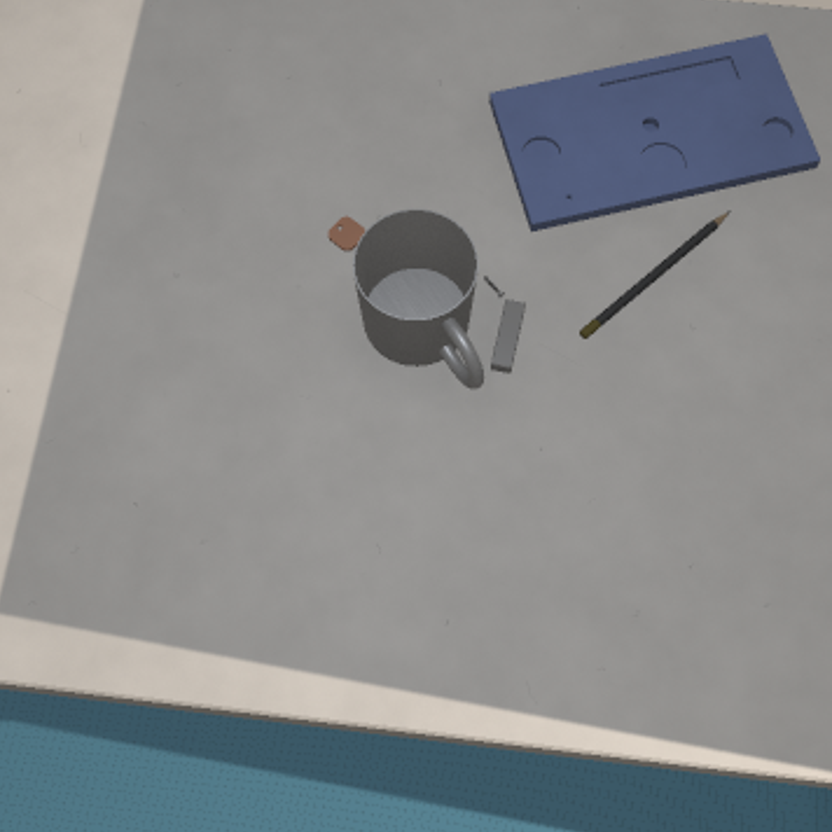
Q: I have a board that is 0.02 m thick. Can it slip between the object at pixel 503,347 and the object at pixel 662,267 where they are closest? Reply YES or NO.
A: YES
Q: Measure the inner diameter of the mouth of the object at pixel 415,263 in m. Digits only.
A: 0.08
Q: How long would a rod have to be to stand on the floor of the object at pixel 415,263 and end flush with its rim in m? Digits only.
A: 0.08
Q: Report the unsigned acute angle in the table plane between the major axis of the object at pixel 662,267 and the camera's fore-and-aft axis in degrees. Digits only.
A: 49
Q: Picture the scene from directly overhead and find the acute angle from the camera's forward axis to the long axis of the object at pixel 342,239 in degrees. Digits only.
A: 48
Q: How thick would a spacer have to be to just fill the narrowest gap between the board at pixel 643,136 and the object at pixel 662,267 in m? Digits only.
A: 0.02
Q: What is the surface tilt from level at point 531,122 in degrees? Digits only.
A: 0
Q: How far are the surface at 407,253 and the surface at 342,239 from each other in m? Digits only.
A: 0.06
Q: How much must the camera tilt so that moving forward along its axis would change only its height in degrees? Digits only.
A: 21
